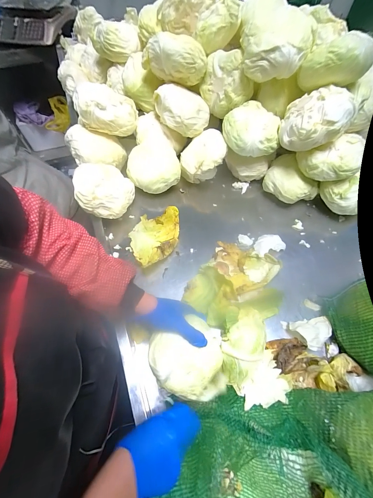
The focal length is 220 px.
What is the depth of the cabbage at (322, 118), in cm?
51.7
